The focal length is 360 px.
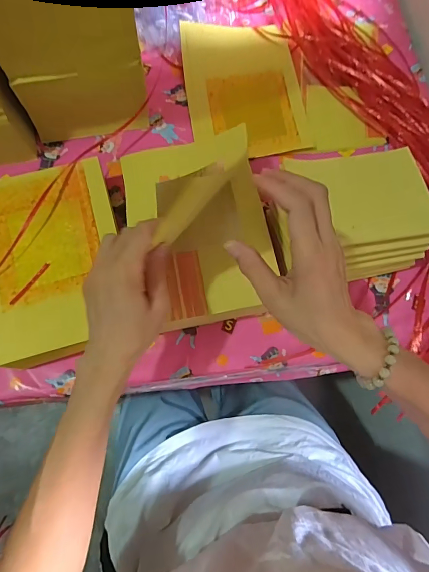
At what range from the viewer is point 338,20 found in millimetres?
580

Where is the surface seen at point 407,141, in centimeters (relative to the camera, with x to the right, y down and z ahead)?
(27.6, -20.7, 51.4)

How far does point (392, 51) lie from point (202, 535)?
0.754 metres

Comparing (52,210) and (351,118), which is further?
(351,118)

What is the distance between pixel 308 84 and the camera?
579mm

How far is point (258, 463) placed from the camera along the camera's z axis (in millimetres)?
524

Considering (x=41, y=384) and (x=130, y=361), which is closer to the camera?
(x=130, y=361)

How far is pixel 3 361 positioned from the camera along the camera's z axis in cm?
38.6

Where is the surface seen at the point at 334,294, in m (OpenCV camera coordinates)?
(0.092, 0.007, 0.276)

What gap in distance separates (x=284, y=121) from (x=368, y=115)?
126 mm

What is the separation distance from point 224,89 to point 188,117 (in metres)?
0.077

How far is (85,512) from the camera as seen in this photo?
11.98 inches

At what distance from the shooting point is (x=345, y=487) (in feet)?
1.501

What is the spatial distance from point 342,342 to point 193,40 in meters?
0.525

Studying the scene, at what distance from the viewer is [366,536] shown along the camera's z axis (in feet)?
0.987

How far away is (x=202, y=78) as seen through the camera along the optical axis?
0.559 m

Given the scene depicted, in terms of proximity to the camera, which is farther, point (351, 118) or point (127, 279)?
point (351, 118)

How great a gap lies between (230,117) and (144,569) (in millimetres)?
617

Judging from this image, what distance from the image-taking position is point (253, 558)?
29.8 centimetres

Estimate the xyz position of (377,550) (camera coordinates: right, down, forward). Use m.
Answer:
(0.127, 0.205, 0.279)

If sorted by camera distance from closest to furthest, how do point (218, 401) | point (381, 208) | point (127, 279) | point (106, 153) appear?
point (127, 279) < point (381, 208) < point (106, 153) < point (218, 401)

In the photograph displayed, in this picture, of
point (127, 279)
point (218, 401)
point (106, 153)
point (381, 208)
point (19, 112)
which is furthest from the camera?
point (218, 401)

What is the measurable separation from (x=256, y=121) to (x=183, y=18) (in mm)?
210
